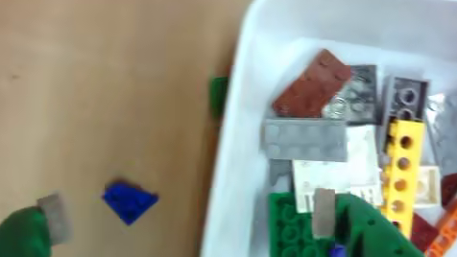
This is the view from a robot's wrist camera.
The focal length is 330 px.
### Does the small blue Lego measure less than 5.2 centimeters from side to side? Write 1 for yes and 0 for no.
1

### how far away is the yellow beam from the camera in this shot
~17 centimeters

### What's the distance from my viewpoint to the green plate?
~17 centimeters

